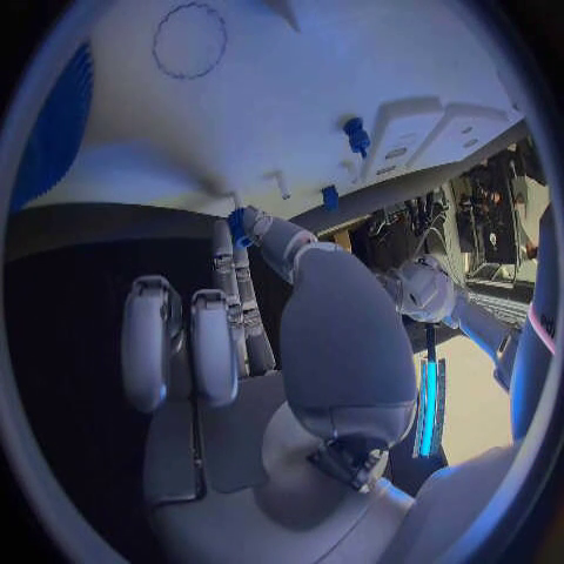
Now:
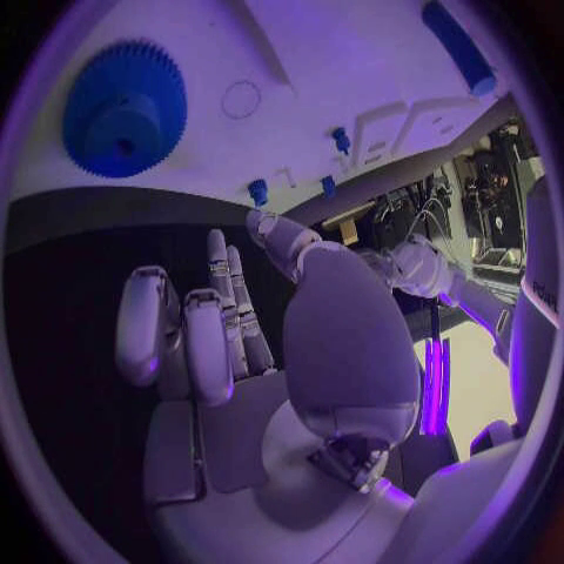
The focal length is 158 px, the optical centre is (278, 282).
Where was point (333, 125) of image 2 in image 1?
[348, 111]
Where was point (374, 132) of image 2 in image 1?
[399, 132]
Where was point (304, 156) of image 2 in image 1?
[304, 156]
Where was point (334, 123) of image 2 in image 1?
[350, 110]
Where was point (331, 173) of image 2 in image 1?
[336, 182]
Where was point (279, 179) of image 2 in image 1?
[267, 186]
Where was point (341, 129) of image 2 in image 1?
[358, 121]
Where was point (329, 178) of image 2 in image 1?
[332, 188]
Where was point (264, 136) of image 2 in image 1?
[242, 116]
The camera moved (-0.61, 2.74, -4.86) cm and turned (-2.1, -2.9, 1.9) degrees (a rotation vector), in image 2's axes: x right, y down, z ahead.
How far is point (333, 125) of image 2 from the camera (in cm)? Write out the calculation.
Same point in image 1: (348, 111)
Lens distortion: too large to triangulate
Depth: about 11.4 cm
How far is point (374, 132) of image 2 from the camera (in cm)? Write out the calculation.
Same point in image 1: (399, 132)
Lens distortion: too large to triangulate
Depth: about 12.1 cm
